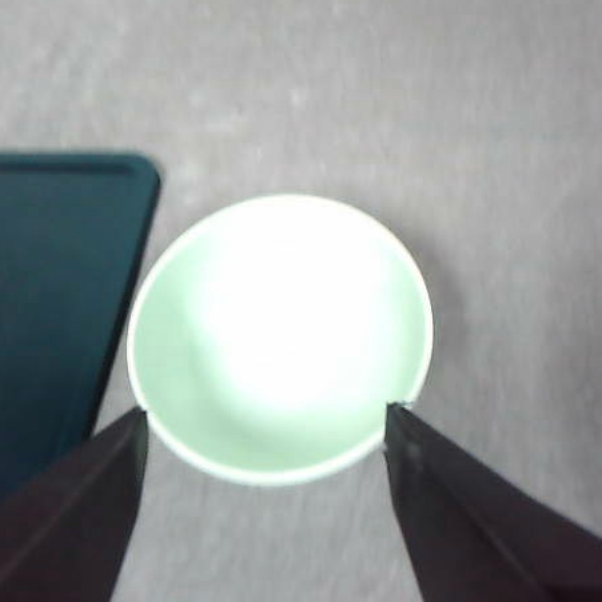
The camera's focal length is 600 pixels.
Looking at the green bowl, how wide is it? Roughly is fine.
Answer:
14 centimeters
